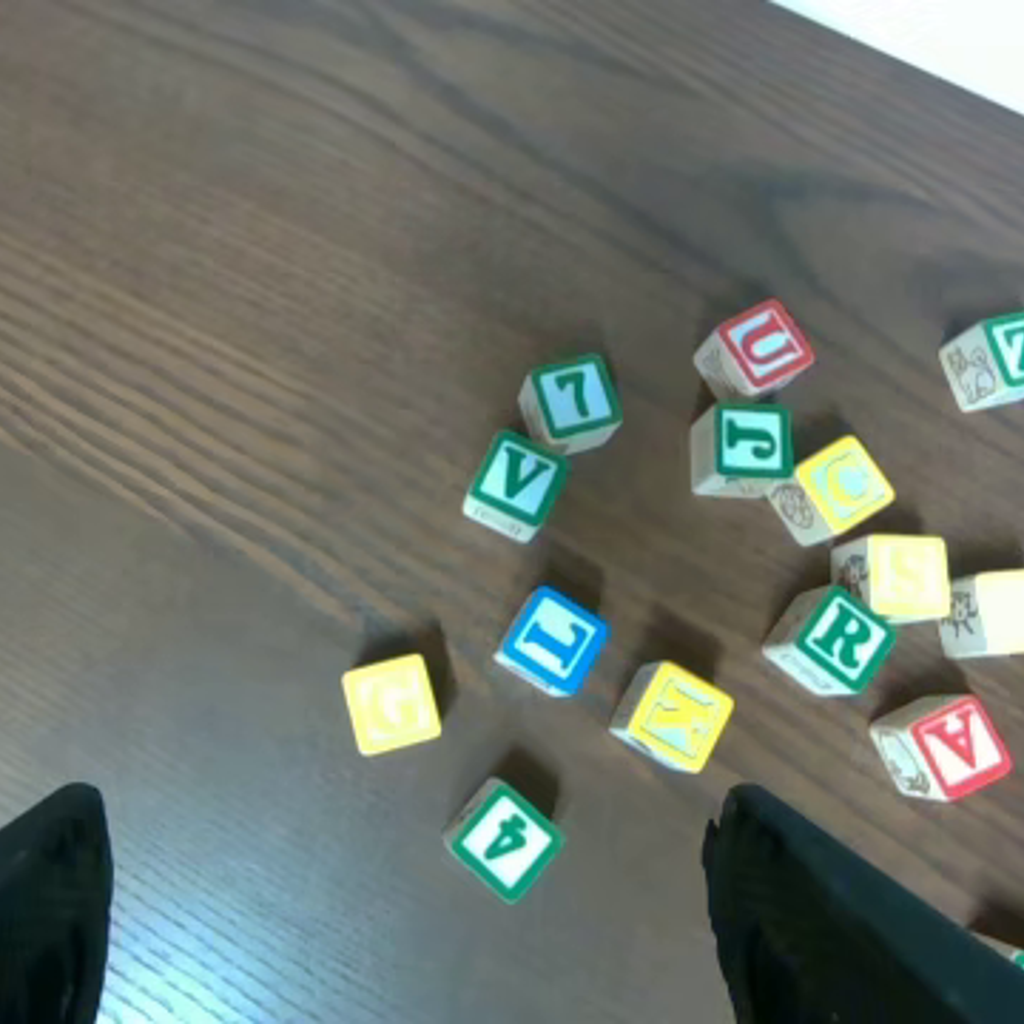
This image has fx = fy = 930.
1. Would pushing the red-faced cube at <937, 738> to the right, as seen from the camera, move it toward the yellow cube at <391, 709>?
no
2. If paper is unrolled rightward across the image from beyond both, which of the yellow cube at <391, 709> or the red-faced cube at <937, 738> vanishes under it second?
the red-faced cube
